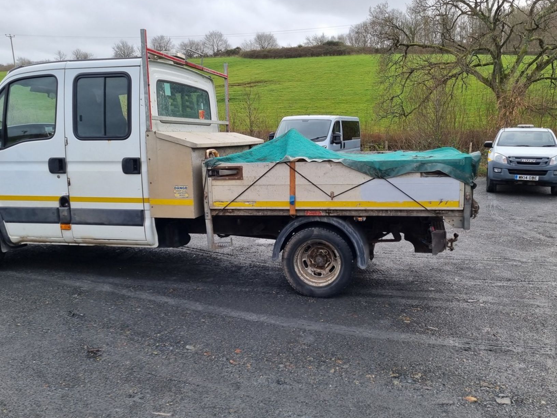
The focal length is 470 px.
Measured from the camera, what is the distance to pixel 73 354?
13.0ft

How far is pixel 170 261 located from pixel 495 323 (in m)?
4.34

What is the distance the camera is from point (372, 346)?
399 cm

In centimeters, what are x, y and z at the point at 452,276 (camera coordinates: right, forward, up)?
(220, 589, -84)

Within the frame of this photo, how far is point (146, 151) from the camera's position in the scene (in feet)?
16.9

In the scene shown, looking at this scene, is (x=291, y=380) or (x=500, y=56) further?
(x=500, y=56)

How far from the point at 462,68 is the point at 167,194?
18.4m

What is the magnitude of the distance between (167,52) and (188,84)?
0.55 metres

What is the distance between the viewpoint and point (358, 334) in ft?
13.8

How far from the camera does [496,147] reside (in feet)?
42.2

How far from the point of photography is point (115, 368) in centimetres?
370

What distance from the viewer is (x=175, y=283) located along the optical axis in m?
5.76

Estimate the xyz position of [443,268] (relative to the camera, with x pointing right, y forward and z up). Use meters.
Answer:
(2.20, 6.21, -0.80)

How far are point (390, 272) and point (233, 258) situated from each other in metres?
2.26

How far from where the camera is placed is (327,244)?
198 inches

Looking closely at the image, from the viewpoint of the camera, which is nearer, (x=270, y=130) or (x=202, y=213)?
(x=202, y=213)

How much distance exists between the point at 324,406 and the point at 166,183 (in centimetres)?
297

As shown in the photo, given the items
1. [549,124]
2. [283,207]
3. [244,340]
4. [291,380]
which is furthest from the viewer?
[549,124]

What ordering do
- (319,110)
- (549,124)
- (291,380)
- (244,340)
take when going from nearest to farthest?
(291,380) < (244,340) < (549,124) < (319,110)

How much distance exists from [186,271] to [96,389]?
9.51 ft

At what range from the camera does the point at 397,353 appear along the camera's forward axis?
3844 mm

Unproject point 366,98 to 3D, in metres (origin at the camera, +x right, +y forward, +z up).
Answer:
(6.53, 34.79, 8.14)

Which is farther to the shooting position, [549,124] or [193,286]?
[549,124]
